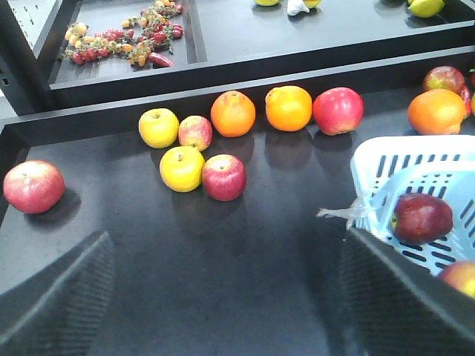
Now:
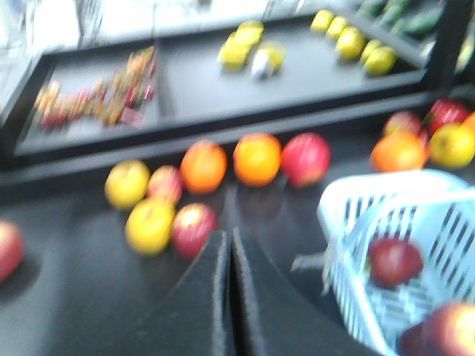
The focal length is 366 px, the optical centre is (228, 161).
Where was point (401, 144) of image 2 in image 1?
[440, 102]
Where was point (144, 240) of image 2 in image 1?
[176, 181]
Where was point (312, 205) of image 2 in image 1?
[342, 157]
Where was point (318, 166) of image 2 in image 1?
[351, 118]
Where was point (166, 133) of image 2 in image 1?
[197, 75]
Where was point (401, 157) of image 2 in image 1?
[440, 115]
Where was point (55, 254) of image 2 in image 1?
[92, 189]
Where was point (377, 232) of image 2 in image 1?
[409, 190]
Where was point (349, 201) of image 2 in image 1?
[383, 158]
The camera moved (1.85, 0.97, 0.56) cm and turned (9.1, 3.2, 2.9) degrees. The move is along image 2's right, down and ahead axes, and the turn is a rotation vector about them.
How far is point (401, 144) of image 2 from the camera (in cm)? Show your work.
Match in image 1: (440, 102)
Lens distortion: small
With the camera's turn undone = (440, 102) rotated by (-9.1, -3.2, -2.9) degrees = (409, 152)
Disparity in x = 409 - 401 = 8 px, too small to triangulate
Estimated depth ~ 69.8 cm
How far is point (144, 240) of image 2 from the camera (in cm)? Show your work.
Match in image 1: (176, 181)
Lens distortion: small
With the camera's turn undone = (176, 181) rotated by (-9.1, -3.2, -2.9) degrees = (156, 244)
Disparity in x = 156 - 144 = 12 px
Pixels from centre = 156 - 228 = -72 px
Depth = (focal length * move right - pixels from centre * move ahead) / disparity = (366 * 1.85 - (-72) * 0.56) / 12 = (677.1 - (-40.32)) / 12 = 717.42 / 12 = 59.8 cm
